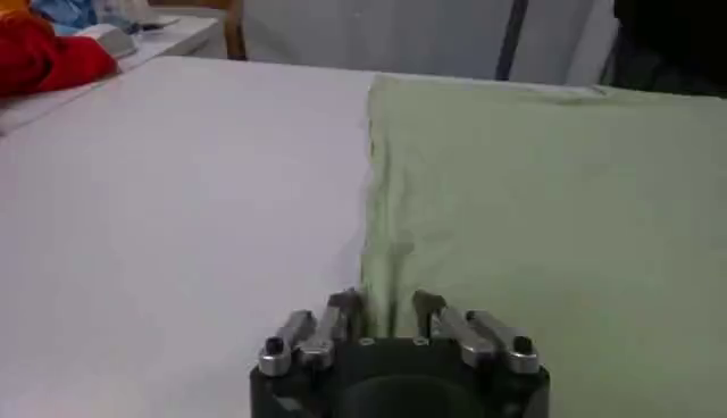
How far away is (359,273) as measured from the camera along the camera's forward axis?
249mm

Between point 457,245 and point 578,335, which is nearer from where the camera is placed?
point 578,335

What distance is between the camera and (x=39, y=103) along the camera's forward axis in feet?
1.446

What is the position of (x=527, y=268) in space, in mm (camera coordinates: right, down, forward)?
(108, 36, 247)

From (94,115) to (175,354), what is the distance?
1.180 feet

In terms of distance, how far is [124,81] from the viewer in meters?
0.509

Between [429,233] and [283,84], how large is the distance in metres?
0.340

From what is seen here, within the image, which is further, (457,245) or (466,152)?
(466,152)

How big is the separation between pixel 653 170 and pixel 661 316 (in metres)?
0.188

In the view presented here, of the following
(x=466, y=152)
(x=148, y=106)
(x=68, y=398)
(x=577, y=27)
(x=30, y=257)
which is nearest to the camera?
(x=68, y=398)

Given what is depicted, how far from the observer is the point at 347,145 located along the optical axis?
1.251ft

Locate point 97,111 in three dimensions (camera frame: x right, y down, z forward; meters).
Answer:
(-0.311, -0.118, 0.432)

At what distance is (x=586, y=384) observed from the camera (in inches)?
7.46

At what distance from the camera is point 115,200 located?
1.003ft

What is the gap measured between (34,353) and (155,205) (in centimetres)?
13.0

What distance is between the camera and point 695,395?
0.615 ft

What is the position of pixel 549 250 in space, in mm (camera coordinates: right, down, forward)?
(129, 26, 261)

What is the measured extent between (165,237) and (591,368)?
28.3 cm

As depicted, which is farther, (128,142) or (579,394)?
(128,142)

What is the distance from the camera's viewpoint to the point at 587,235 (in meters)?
0.275

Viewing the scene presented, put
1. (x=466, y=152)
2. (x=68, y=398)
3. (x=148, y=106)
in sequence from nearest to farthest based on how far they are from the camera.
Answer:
(x=68, y=398) < (x=466, y=152) < (x=148, y=106)

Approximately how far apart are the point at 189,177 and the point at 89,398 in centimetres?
19.4

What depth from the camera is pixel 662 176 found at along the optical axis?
13.41 inches
